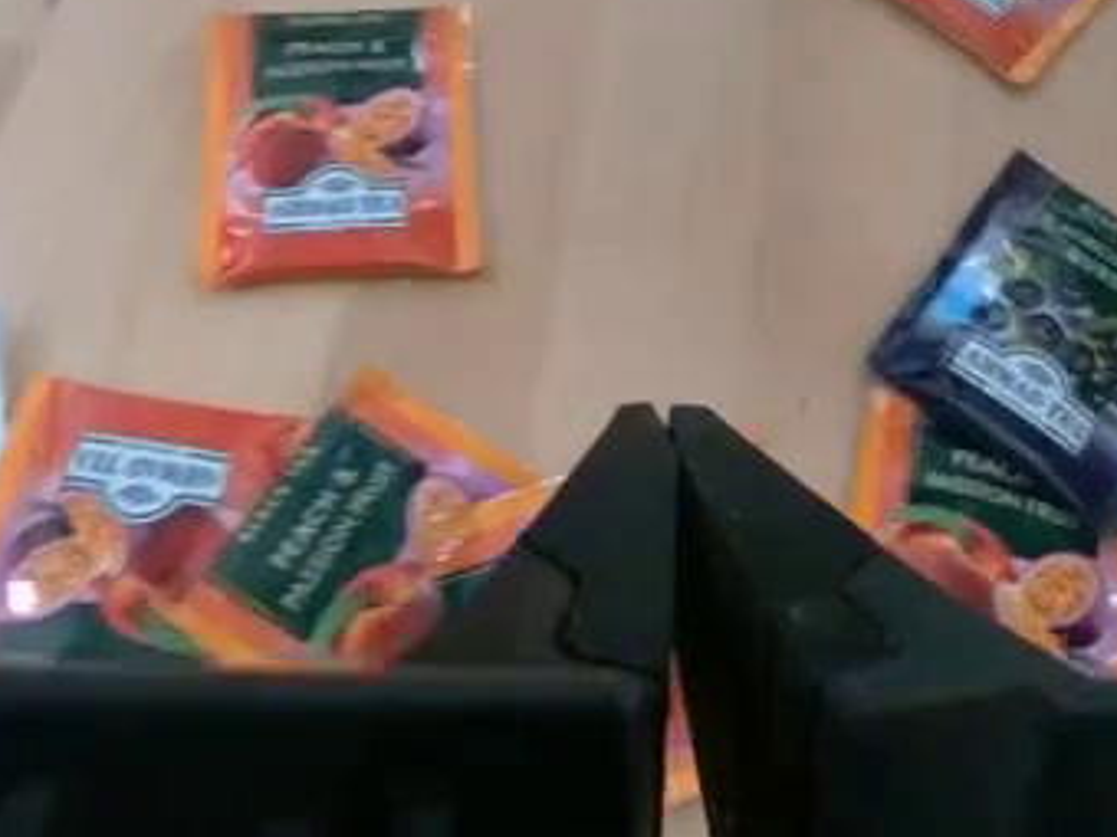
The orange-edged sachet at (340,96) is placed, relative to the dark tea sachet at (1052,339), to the left in this shot.
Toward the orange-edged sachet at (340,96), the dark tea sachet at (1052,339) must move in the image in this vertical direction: up.
